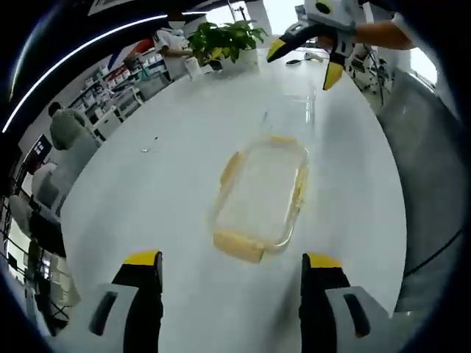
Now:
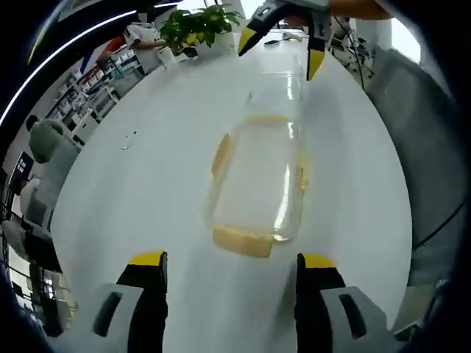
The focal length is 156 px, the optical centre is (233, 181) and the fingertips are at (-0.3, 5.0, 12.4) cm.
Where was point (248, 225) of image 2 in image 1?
[246, 232]
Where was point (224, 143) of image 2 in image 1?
[234, 160]
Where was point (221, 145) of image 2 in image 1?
[230, 162]
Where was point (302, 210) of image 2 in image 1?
[295, 225]
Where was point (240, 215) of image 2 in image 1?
[240, 224]
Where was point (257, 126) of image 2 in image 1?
[268, 146]
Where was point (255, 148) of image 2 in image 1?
[262, 167]
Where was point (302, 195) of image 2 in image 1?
[297, 212]
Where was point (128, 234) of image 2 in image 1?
[137, 231]
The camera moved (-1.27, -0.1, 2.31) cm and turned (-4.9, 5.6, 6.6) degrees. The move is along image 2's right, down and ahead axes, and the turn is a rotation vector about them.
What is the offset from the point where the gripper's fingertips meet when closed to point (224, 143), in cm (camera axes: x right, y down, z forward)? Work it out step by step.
Match in image 1: (234, 160)
Lens distortion: small
Without the rotation = (234, 160) rotated by (4.9, -5.6, -6.6) degrees = (215, 147)
Shift in x = 215 - 224 = -9 px, too small to triangulate
Depth by eye: about 19.8 cm
Right of the camera: about -1.1 cm
Down from the camera: about -5.0 cm
Offset = (right, down, depth) - fingertips = (-1.1, -5.0, 19.8) - (-0.3, 5.0, 12.4) = (-0.8, -10.0, 7.4) cm
Would closing now pinch that exact spot? no
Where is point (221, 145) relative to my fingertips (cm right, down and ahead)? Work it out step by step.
Match in image 1: (230, 162)
Lens distortion: small
Without the rotation = (230, 162) rotated by (4.9, -5.6, -6.6) degrees = (212, 149)
Shift in x = 212 - 221 = -9 px, too small to triangulate
Depth by eye: about 19.0 cm
Right of the camera = (x - centre x) * depth / focal length = (221 - 233) * 19.0 / 156 = -1.5 cm
Down from the camera = (y - centre y) * depth / focal length = (145 - 181) * 19.0 / 156 = -4.4 cm
Offset = (right, down, depth) - fingertips = (-1.5, -4.4, 19.0) - (-0.3, 5.0, 12.4) = (-1.2, -9.4, 6.6) cm
Would closing now pinch that exact spot? no
